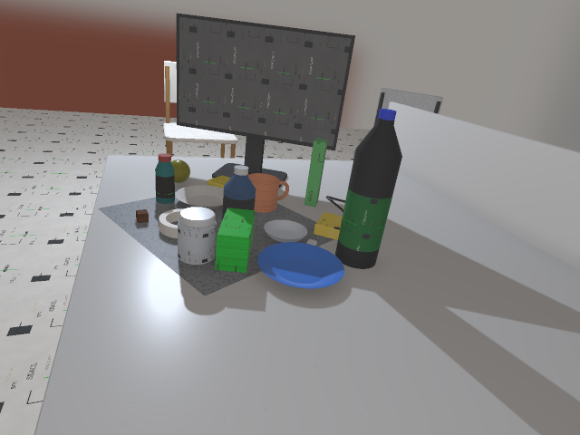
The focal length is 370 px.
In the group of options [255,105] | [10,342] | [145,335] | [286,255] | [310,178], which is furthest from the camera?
[10,342]

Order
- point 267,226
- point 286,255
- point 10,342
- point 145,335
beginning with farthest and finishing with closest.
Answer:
point 10,342 > point 267,226 > point 286,255 > point 145,335

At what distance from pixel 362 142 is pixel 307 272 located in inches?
10.48

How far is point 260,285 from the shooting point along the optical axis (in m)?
0.662

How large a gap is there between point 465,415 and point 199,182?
881 millimetres

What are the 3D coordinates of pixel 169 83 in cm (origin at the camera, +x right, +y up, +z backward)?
(-78.7, 86.9, -240.6)

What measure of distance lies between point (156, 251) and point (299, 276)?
283 millimetres

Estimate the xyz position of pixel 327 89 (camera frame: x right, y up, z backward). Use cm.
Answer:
(10.8, 36.9, -106.5)

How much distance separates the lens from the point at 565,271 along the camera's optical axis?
2.827ft

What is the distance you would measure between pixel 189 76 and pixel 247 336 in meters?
0.869

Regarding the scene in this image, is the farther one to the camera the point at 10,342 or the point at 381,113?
the point at 10,342

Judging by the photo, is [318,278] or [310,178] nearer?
[318,278]

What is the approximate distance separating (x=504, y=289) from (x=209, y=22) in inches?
39.82

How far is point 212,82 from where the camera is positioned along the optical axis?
3.661 ft

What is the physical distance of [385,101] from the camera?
2.614 m

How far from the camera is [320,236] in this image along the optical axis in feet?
2.863

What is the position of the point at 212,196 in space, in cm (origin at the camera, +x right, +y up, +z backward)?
(-21.1, 5.8, -100.7)

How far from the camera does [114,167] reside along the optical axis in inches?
44.77

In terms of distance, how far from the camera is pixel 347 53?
1021 mm

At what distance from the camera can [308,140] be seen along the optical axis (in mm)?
1132

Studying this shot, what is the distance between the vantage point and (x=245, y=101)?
3.676ft

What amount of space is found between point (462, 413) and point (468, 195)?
851 mm
